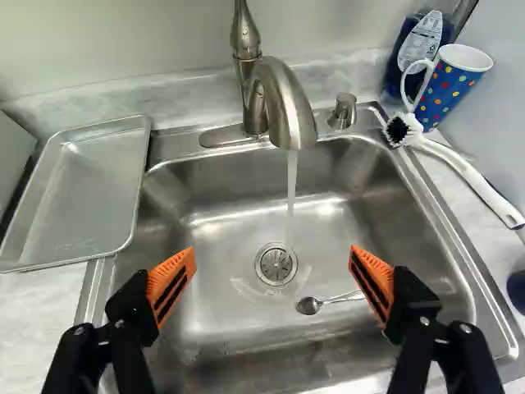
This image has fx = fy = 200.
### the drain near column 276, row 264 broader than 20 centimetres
Nope.

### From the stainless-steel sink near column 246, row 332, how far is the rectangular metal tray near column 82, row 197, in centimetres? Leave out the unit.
43.9

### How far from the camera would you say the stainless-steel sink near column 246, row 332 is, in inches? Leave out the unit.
17.5

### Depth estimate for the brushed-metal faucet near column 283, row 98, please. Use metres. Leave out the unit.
0.192

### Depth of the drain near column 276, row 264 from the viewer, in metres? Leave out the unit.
0.519

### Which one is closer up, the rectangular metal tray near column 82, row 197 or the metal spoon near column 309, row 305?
rectangular metal tray

